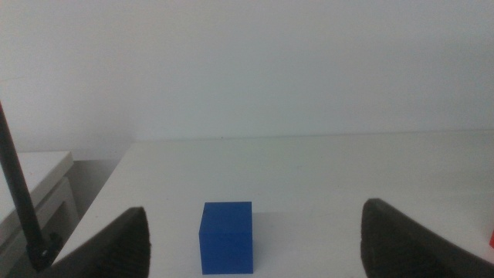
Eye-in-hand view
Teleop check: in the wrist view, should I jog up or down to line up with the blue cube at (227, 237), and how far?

12.7 cm down

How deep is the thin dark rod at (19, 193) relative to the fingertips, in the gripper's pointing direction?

25.8 cm

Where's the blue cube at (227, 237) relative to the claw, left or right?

left

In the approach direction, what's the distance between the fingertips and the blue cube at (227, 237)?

16.7 cm

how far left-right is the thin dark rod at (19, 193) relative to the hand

26.7 cm to the left

